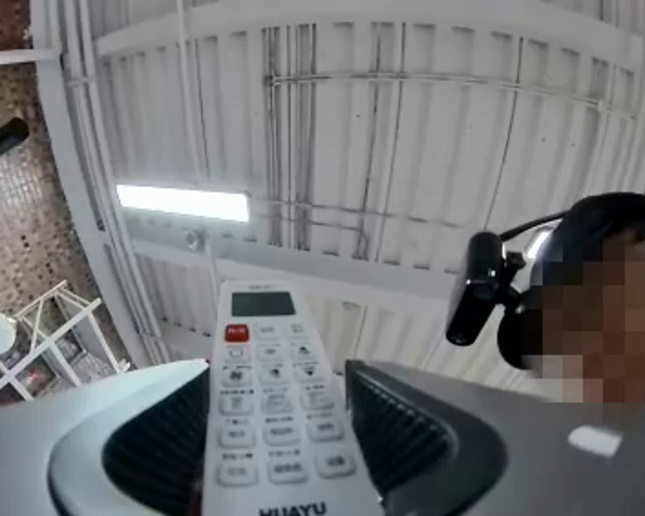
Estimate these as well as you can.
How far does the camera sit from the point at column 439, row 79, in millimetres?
It's roughly 1533 millimetres from the lens.
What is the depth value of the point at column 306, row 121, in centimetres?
Roughly 181.8 centimetres from the viewpoint.
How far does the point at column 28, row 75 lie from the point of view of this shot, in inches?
Its depth is about 46.5 inches.
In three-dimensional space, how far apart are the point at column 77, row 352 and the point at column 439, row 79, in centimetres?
About 410.2 centimetres apart.
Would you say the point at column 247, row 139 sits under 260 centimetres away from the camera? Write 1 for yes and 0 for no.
1
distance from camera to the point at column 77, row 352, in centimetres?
225.2 centimetres or so.
